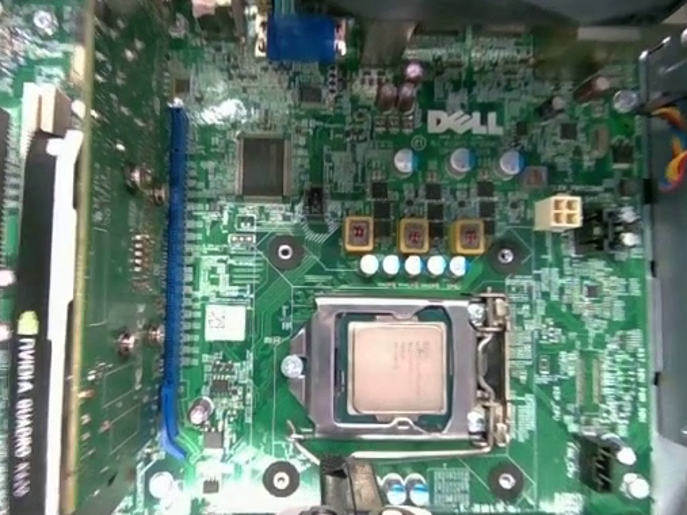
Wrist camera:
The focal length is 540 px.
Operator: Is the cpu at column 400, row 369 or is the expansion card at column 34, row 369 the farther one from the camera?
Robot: the cpu
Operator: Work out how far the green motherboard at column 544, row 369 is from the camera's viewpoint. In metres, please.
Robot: 0.185 metres
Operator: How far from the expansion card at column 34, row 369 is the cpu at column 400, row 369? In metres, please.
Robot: 0.110 metres
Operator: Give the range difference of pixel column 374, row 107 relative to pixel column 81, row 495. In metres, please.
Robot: 0.078 metres
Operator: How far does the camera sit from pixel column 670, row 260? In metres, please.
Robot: 0.193 metres
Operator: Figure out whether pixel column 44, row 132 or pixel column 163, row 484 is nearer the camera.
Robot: pixel column 44, row 132
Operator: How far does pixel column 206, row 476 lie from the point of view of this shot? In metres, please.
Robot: 0.173 metres
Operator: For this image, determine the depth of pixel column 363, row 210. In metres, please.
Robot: 0.183 metres
